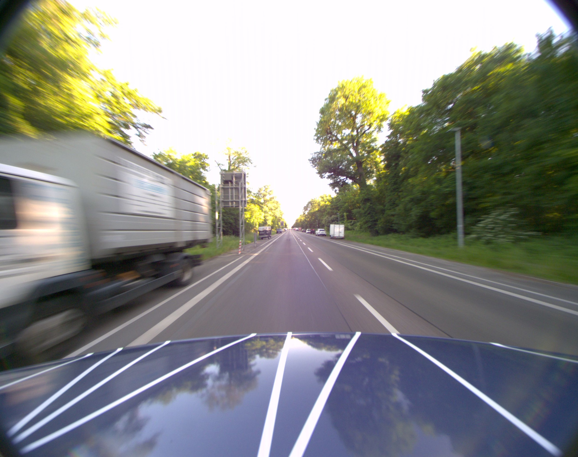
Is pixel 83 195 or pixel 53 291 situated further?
pixel 83 195

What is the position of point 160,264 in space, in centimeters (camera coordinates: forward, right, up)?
(540, -344, -90)

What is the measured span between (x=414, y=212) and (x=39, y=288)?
2344 centimetres

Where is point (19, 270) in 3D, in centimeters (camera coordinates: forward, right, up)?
(227, -303, -44)

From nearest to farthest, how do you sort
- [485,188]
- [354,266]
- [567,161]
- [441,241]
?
[354,266], [567,161], [485,188], [441,241]

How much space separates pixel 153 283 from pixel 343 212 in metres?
53.6

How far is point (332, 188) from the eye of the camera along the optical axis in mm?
34040

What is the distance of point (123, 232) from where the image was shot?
3741mm

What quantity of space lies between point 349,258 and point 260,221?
54.3 metres

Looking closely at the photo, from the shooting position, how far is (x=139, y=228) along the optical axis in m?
4.15

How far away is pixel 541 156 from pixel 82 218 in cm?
1891

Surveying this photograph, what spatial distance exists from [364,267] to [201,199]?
7.03 metres

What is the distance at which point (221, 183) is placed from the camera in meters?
16.6

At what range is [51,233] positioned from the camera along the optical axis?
8.65ft

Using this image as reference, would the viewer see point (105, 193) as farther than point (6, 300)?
Yes

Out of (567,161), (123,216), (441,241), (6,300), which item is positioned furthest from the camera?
(441,241)

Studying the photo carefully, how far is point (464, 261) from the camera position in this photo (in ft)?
31.4

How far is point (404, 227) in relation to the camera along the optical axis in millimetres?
24447

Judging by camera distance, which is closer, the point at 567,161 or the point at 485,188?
the point at 567,161

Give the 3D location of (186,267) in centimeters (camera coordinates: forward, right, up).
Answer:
(599, -305, -109)

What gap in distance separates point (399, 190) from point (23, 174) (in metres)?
33.2

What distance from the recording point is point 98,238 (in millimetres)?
3268

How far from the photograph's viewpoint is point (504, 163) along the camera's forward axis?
44.5 feet
